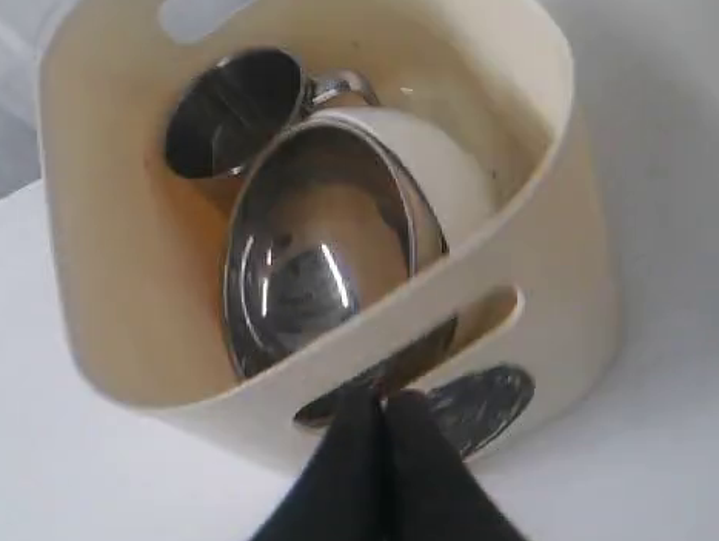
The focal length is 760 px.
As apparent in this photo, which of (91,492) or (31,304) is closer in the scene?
(91,492)

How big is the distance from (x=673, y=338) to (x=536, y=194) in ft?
0.48

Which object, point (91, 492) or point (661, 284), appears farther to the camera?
point (91, 492)

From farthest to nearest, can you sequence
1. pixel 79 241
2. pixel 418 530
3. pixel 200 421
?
pixel 79 241
pixel 200 421
pixel 418 530

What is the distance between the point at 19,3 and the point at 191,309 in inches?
12.36

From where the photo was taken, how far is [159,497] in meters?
0.38

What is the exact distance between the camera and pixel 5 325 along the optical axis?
1.601 feet

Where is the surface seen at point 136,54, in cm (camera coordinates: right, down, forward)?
(-11.2, -10.8, 37.9)

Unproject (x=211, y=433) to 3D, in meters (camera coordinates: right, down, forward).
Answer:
(-0.043, 0.048, 0.225)

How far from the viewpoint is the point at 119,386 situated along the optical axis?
243 mm

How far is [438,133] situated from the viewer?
0.31m

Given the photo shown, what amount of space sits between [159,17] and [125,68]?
0.03 m

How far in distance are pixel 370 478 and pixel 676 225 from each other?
284mm

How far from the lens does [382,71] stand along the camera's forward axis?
416mm

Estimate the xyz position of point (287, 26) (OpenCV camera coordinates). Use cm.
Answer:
(-3.8, -12.9, 39.9)

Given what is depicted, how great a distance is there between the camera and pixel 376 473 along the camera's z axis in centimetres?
9.2

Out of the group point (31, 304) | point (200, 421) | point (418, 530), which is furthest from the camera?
point (31, 304)

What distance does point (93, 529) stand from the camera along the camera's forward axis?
383 mm

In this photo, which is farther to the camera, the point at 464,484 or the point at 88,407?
the point at 88,407

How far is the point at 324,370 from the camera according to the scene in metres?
0.21

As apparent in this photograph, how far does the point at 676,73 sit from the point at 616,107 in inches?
1.30

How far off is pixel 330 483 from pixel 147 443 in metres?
0.33

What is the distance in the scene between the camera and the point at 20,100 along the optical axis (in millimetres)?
589
